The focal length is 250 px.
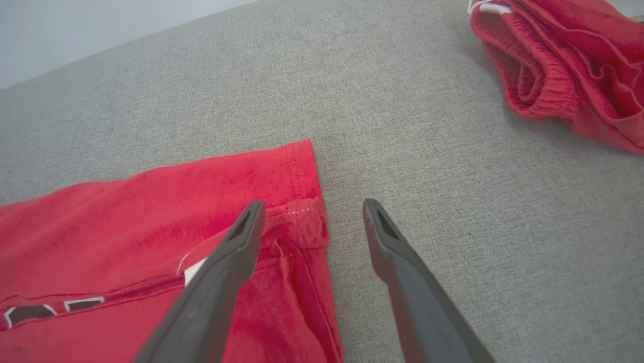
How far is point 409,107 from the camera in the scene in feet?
0.609

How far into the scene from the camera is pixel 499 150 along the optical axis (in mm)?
164

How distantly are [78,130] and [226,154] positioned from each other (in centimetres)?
16.7

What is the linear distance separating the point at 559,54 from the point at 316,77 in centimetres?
16.2

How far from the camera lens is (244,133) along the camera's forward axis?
0.636 ft

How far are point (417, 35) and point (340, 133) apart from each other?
0.435 ft

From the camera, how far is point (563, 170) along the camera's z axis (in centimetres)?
15.4

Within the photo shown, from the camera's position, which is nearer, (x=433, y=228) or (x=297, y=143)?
(x=433, y=228)

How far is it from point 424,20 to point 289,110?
0.165 m

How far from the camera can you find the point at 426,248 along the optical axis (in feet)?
0.480

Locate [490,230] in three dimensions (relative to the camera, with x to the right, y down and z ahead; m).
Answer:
(0.100, 0.018, 0.146)

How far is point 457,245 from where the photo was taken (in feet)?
0.475

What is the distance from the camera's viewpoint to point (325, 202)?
0.534 feet

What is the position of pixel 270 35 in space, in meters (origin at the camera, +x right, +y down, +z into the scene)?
(-0.053, -0.171, 0.253)

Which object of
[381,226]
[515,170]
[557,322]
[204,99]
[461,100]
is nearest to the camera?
[381,226]

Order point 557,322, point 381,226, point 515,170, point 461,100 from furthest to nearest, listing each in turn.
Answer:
point 461,100
point 515,170
point 557,322
point 381,226

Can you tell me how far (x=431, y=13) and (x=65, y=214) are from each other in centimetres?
36.1

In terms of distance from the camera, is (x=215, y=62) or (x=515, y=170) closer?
(x=515, y=170)

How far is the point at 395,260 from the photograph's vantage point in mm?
79

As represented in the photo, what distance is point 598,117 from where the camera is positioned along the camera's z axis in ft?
0.433

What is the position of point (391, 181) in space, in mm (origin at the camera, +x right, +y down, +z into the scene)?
(46, -13, 163)

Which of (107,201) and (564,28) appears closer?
(564,28)

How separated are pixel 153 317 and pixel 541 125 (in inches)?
11.11
